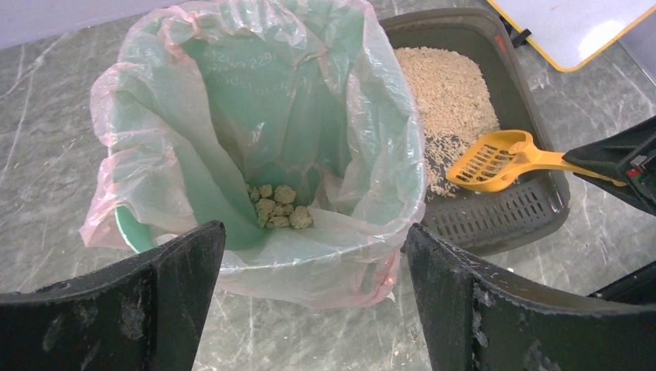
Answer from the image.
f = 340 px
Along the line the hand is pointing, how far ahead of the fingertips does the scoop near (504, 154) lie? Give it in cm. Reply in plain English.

The forward offset of the scoop near (504, 154) from the gripper's fingertips along the tool axis is 22.4 centimetres.

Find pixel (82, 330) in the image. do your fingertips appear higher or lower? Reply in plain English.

The fingertips are higher in the image.

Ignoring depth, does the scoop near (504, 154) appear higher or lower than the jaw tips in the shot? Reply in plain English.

The scoop near (504, 154) is higher in the shot.

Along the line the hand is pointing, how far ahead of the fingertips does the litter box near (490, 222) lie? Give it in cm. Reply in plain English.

The forward offset of the litter box near (490, 222) from the gripper's fingertips along the tool axis is 15.3 centimetres.

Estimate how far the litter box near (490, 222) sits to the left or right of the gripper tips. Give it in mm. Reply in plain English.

Taken left-right from the claw, the litter box near (490, 222) is located 212 millimetres to the right.

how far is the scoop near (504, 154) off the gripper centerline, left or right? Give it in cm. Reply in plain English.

For the fingers to line up with the scoop near (504, 154), the hand should shift 23.2 centimetres to the right.

